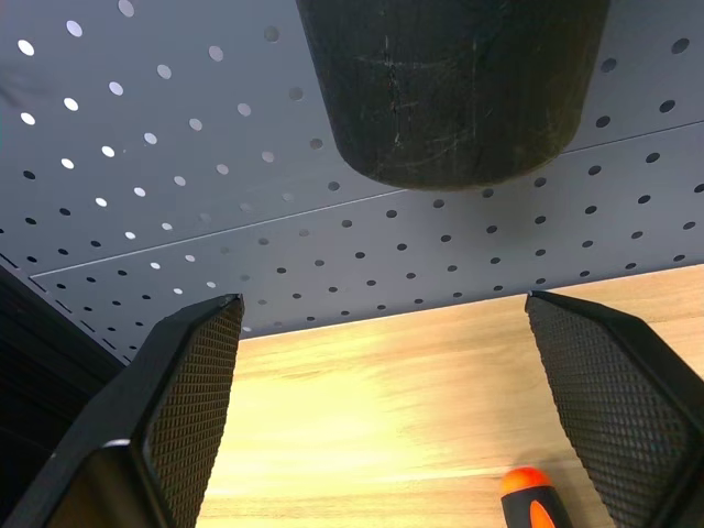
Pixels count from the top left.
Query: How far is the spot at pixel <374, 124> from me, looking through this camera in inches? A rough figure will do.
Result: It's about 4 inches away.
Query: Estimate the distance from the camera to the spot at pixel <339, 462>. Give it in inches. A rough figure will do.
Result: The spot at pixel <339, 462> sits about 9 inches away.
Query: The spot at pixel <580, 326> and the spot at pixel <339, 462>: distance in inches? A rough figure will do.
Result: Close to 7 inches.
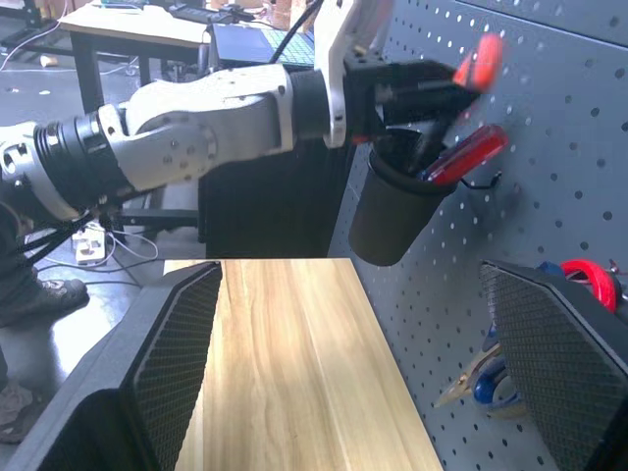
Query: How far is the spot at pixel <37, 340> from me, looking through this camera in inches? A rough figure will do.
Result: It's about 42 inches away.
Query: Estimate the distance from the camera to the spot at pixel <432, 86>. Give it in inches. A rough figure will do.
Result: The spot at pixel <432, 86> sits about 11 inches away.
Query: The spot at pixel <93, 284> and the spot at pixel <129, 359>: distance in inches? A rough figure will do.
Result: Close to 55 inches.
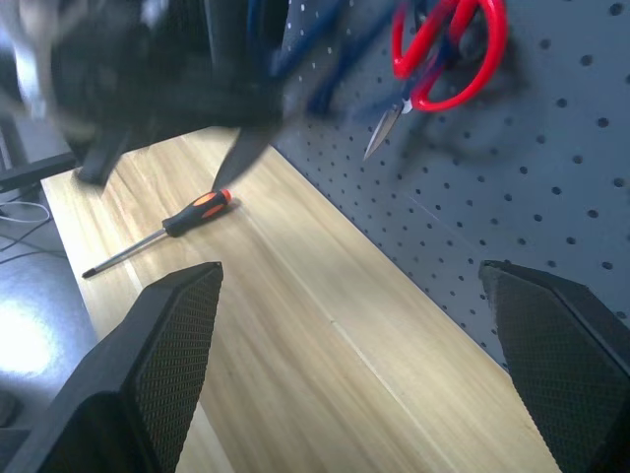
Query: How far is the spot at pixel <87, 166> from me, looking through this camera in inches? A rough figure will do.
Result: It's about 7 inches away.
Query: Estimate the distance from the camera to the spot at pixel <163, 256>. Give it in inches. A rough figure will do.
Result: The spot at pixel <163, 256> sits about 16 inches away.
Query: The spot at pixel <520, 314> and the spot at pixel <257, 455>: distance in inches? A rough figure will do.
Result: Close to 11 inches.
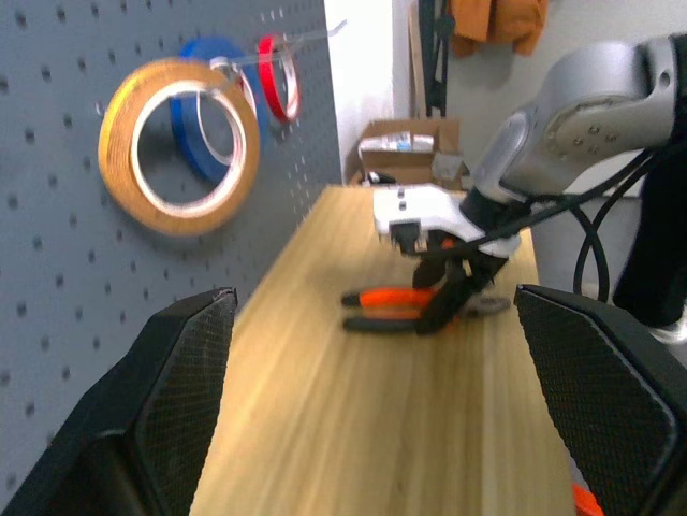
Query: How far is the spot at pixel <142, 51> from me, looking through this camera in inches? A rough figure will do.
Result: It's about 10 inches away.
Query: Estimate the distance from the camera to the spot at pixel <304, 472>. Give it in inches. A rough figure will do.
Result: The spot at pixel <304, 472> sits about 11 inches away.
Query: The spot at pixel <276, 321> and the spot at pixel <304, 472>: distance in inches? A rough figure will do.
Result: Close to 6 inches.
